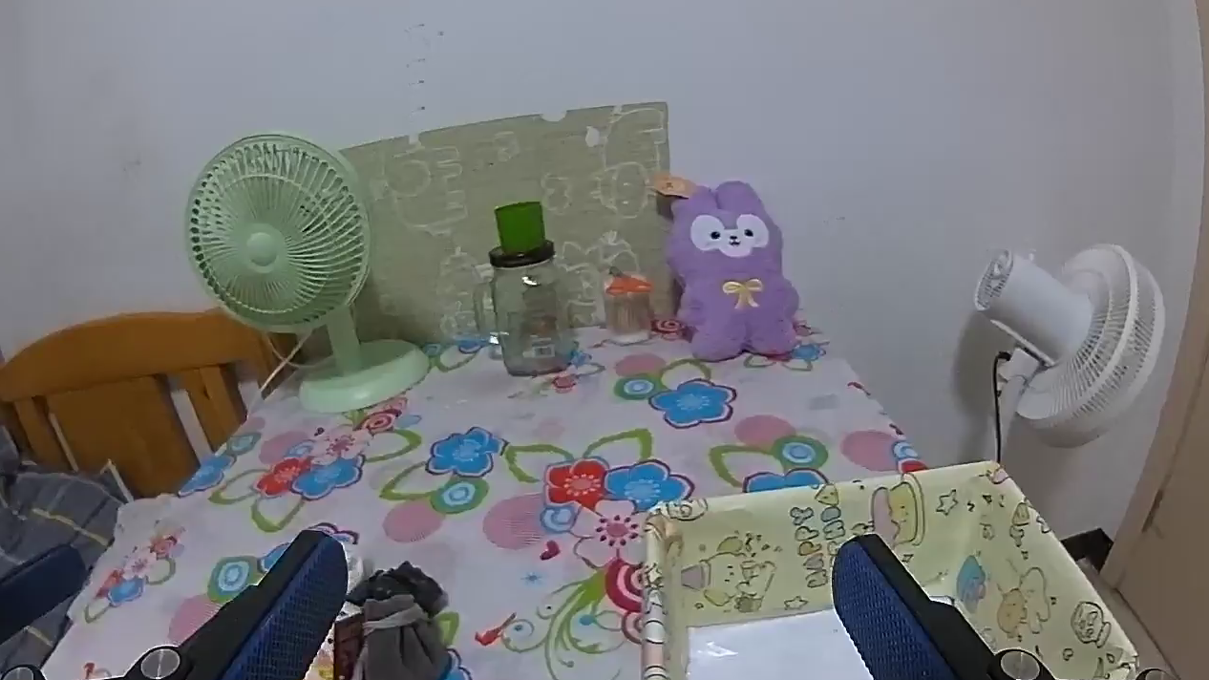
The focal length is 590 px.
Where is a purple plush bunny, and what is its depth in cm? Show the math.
Position in the image: (738, 305)
Opposite edges: (682, 281), (782, 263)
Size in the image = sqrt((782 - 682)^2 + (281 - 263)^2) = 102 px
True size ≈ 11.8 cm
Depth = focal length * true size / size in the image = 590 * 11.8 / 102 = 68.3 cm
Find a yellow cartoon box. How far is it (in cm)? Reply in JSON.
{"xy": [728, 563], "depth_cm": 28.7}
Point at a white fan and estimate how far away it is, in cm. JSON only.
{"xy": [1089, 326], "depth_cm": 55.2}
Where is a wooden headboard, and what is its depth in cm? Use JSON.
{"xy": [96, 377], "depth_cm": 80.2}
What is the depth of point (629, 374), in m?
0.640
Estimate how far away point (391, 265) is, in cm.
76.5
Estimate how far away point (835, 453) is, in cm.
46.0
